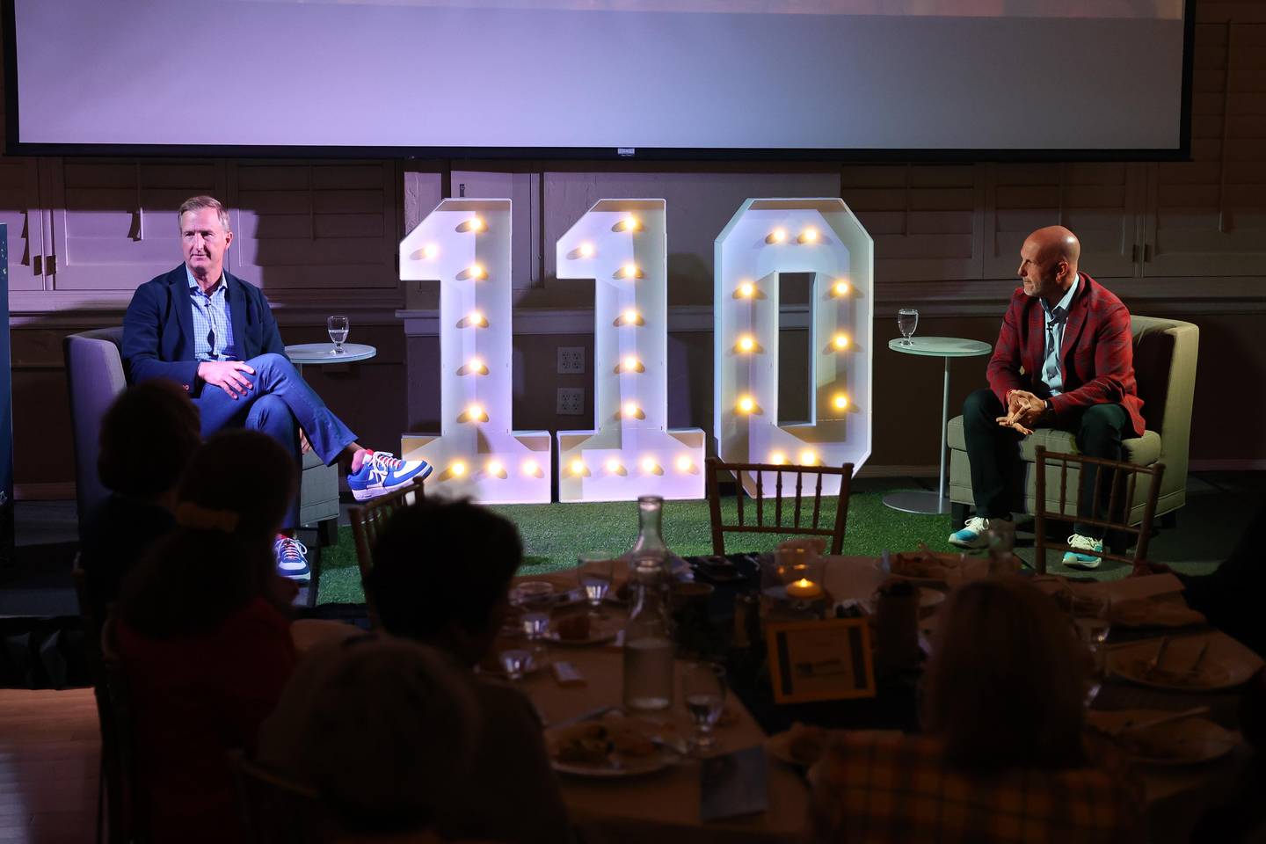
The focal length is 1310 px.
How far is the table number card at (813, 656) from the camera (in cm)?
198.0
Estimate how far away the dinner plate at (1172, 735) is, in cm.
180.4
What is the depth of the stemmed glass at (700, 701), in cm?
182.7
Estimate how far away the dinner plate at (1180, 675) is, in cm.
210.4
